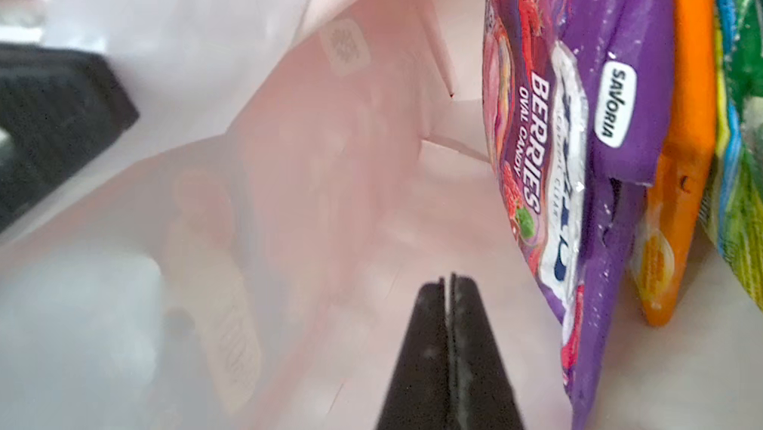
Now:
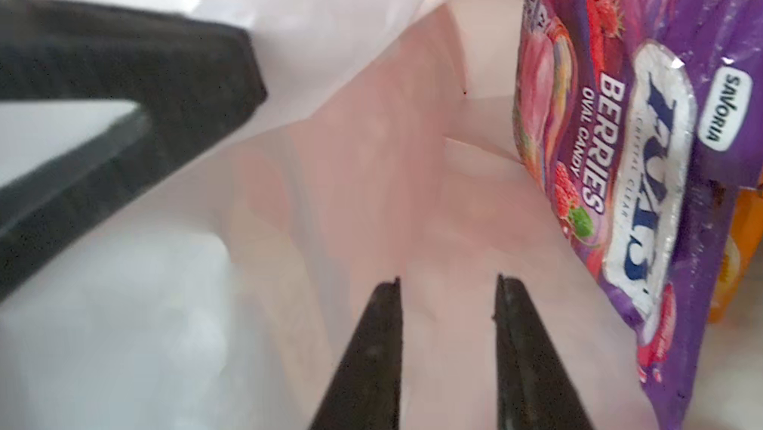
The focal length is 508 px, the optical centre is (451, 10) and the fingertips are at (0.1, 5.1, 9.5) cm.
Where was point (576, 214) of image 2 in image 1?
[521, 214]
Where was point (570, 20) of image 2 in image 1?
[508, 20]
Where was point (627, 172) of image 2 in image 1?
[554, 171]
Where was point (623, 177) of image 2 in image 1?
[552, 177]
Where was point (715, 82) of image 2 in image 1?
[603, 77]
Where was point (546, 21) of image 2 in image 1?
[493, 22]
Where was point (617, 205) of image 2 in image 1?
[549, 205]
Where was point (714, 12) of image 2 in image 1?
[598, 6]
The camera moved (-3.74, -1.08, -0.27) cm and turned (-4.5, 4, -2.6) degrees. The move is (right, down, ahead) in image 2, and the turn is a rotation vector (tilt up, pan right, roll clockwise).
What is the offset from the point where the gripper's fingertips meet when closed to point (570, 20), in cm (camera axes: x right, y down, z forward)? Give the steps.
Match in image 1: (508, 20)
Lens distortion: small
Corrected for the turn = (508, 20) rotated by (4.5, -4, 2.6) degrees = (473, -18)
Disparity in x = 473 - 570 = -97 px
Pixels from centre = 473 - 451 = 22 px
Depth = (focal length * move right - pixels from centre * move ahead) / disparity = (508 * (-3.74) - 22 * (-0.27)) / (-97) = (-1899.92 - (-5.94)) / (-97) = -1893.98 / (-97) = 19.5 cm
Right of the camera = (x - centre x) * depth / focal length = (570 - 451) * 19.5 / 508 = 4.6 cm
Down from the camera = (y - centre y) * depth / focal length = (20 - 10) * 19.5 / 508 = 0.4 cm
From the fingertips = (right, down, depth) - fingertips = (4.6, 0.4, 19.5) - (0.1, 5.1, 9.5) = (4.5, -4.7, 10.0) cm
If I closed now, would that point be between the fingertips? no
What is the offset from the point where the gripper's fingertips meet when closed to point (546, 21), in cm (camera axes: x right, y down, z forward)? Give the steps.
Match in image 1: (493, 22)
Lens distortion: small
Corrected for the turn = (493, 22) rotated by (4.5, -4, 2.6) degrees = (458, -17)
Disparity in x = 458 - 546 = -88 px
Pixels from centre = 458 - 451 = 7 px
Depth = (focal length * move right - pixels from centre * move ahead) / disparity = (508 * (-3.74) - 7 * (-0.27)) / (-88) = (-1899.92 - (-1.89)) / (-88) = -1898.03 / (-88) = 21.6 cm
Right of the camera = (x - centre x) * depth / focal length = (546 - 451) * 21.6 / 508 = 4.0 cm
Down from the camera = (y - centre y) * depth / focal length = (21 - 10) * 21.6 / 508 = 0.5 cm
From the fingertips = (right, down, depth) - fingertips = (4.0, 0.5, 21.6) - (0.1, 5.1, 9.5) = (3.9, -4.6, 12.1) cm
If I closed now, would that point be between the fingertips? no
